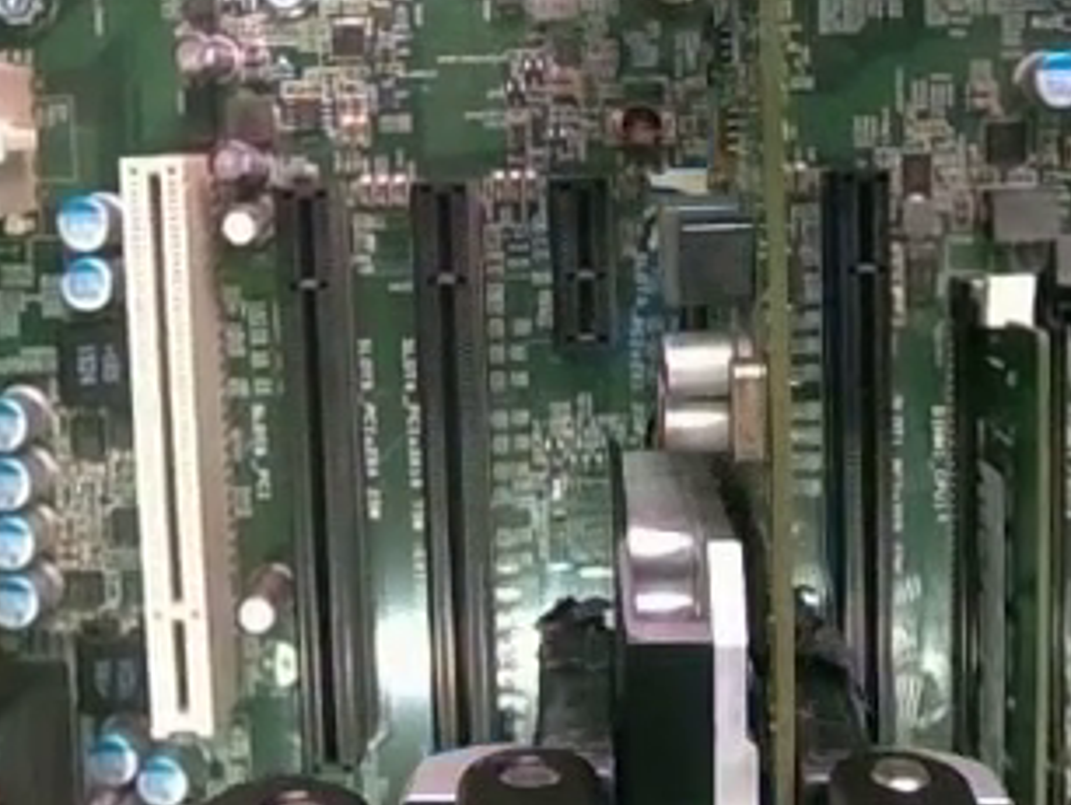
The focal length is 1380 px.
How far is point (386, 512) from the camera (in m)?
0.212
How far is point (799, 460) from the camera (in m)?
0.210
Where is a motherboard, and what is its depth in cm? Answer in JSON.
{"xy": [488, 85], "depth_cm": 20.9}
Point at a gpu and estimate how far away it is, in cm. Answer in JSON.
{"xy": [687, 785], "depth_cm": 12.0}
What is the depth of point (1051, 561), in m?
0.211
